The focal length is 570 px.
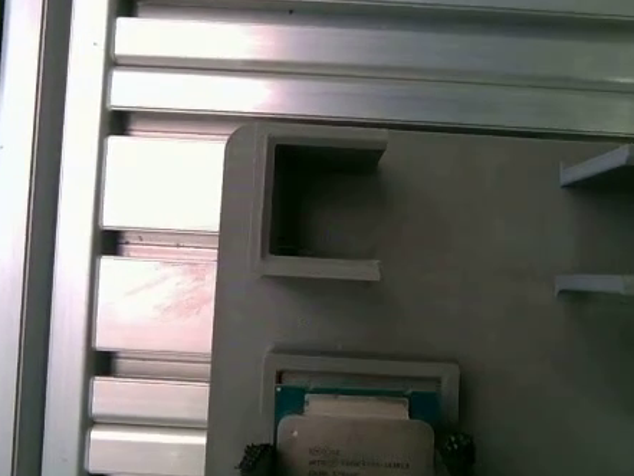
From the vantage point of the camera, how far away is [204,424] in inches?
7.28

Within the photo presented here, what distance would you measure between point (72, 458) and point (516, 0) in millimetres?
211

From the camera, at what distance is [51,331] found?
187 millimetres

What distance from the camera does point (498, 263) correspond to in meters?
0.18

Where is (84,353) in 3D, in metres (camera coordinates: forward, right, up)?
(0.186, -0.076, -0.038)

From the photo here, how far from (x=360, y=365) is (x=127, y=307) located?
0.08 meters

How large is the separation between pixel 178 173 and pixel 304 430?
0.09m

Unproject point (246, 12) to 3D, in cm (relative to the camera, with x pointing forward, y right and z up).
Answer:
(19.4, -2.4, 7.7)

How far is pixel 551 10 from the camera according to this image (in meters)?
0.19

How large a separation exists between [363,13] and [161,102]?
0.07 m

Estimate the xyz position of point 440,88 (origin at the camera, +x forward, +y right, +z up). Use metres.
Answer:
(0.189, 0.041, 0.050)

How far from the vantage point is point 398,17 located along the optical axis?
0.19 meters

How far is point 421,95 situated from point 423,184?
3.1 centimetres

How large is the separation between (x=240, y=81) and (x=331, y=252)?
0.213 feet

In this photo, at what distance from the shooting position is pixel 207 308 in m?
0.19

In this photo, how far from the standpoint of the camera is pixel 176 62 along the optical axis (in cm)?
19.2

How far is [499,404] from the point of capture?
0.18 m

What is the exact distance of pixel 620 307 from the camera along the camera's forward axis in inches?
7.05
